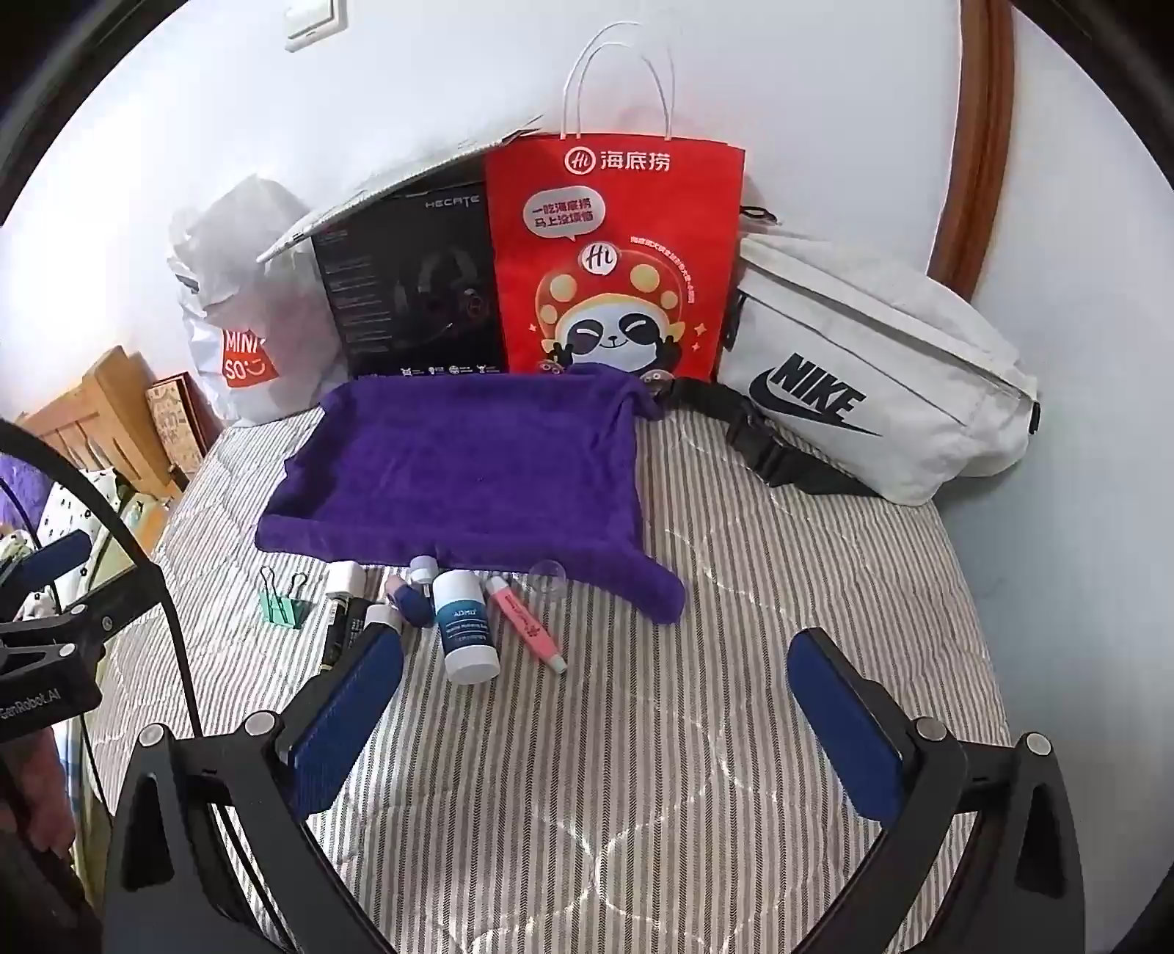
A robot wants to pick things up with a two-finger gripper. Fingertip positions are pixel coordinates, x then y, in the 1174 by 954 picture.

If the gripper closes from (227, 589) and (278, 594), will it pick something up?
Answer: No

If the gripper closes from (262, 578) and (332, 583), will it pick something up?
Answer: No

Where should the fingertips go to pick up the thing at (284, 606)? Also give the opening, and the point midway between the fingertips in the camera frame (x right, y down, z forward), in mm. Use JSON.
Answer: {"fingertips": [[251, 599], [317, 619]], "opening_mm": 85, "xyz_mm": [-267, 94, 308]}

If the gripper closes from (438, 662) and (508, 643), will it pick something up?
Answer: Yes

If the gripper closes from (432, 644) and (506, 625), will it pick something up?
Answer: Yes

